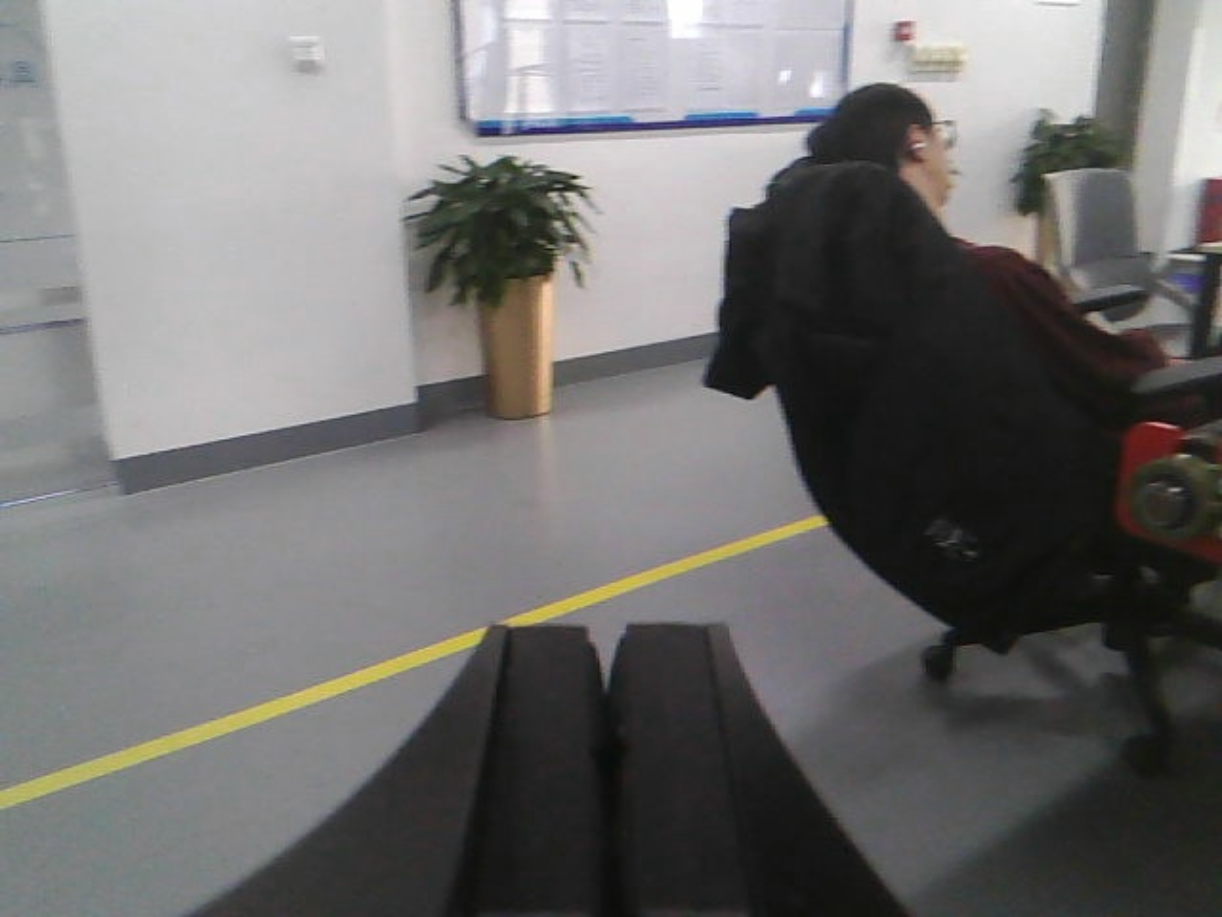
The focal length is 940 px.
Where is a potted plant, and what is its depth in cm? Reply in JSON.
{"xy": [503, 220], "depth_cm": 330.9}
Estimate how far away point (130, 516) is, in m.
2.686
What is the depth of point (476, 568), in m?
2.253
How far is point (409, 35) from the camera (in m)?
3.386
